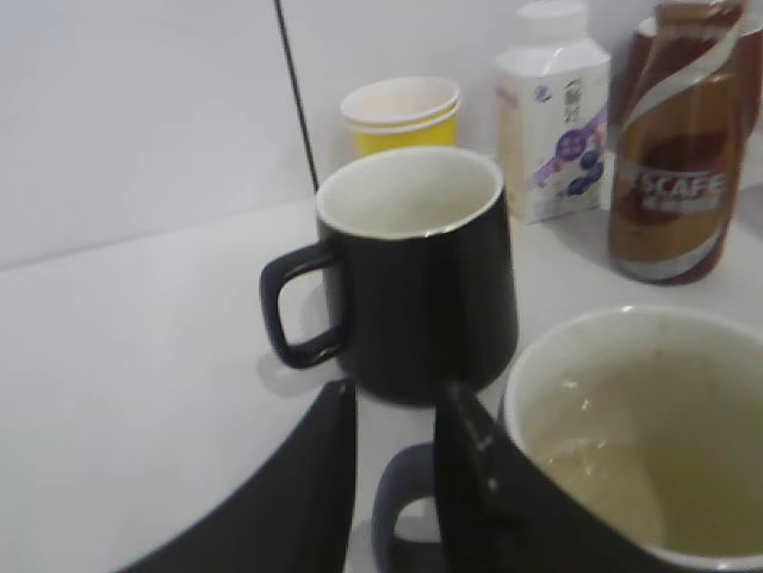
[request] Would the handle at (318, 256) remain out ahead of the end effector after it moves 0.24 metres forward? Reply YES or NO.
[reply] NO
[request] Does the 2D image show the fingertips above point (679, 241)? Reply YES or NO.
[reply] NO
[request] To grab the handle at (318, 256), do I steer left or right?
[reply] left
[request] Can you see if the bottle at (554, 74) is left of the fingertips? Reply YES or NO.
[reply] NO
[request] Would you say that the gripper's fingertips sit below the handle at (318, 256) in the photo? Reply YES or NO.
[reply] YES
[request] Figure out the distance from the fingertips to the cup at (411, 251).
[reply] 0.107 metres
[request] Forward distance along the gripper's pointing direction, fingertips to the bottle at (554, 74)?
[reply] 0.251 metres
